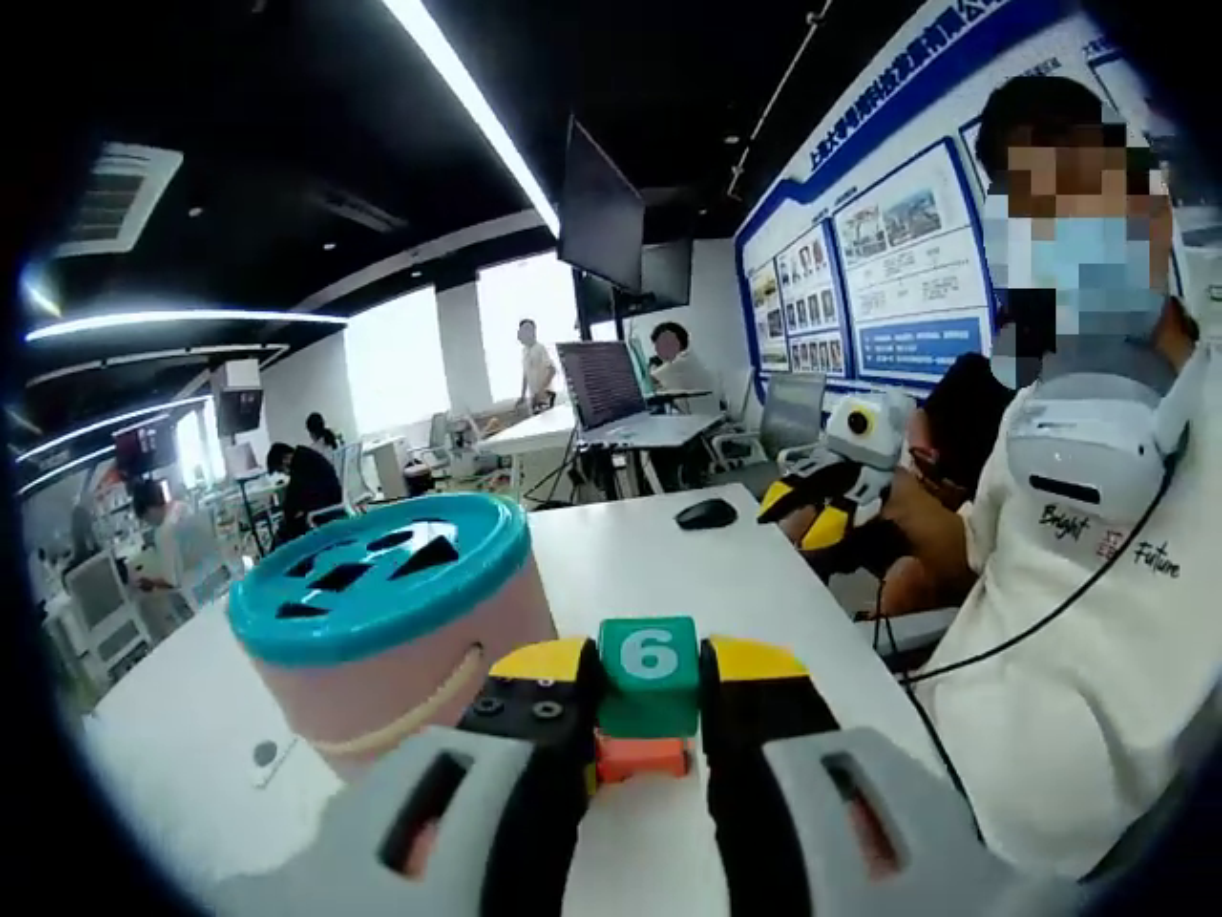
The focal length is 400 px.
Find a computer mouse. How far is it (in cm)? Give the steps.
Pixel: (711, 514)
Edge pixels: (676, 518), (734, 510)
Span in pixels = sqrt((734 - 676)**2 + (518 - 510)**2) = 59 px
Physical span ~ 9.9 cm
Depth = focal length * physical span / span in pixels = 400 * 9.9 / 59 = 67.1 cm
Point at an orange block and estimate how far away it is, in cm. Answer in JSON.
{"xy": [621, 755], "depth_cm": 22.0}
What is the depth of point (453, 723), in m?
0.132
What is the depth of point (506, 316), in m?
4.410
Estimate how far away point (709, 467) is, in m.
2.296
